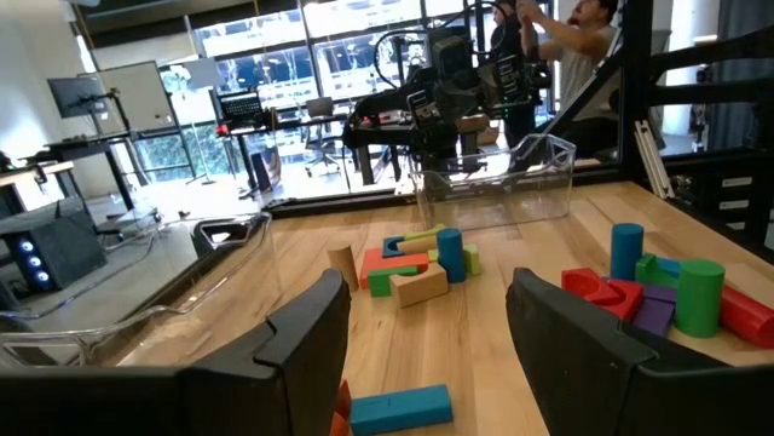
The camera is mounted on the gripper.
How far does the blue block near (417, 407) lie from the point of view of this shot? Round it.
The camera is 11 in from the blue block near (417, 407).
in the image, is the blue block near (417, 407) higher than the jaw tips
No.
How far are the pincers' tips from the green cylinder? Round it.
About 12 in from the green cylinder.
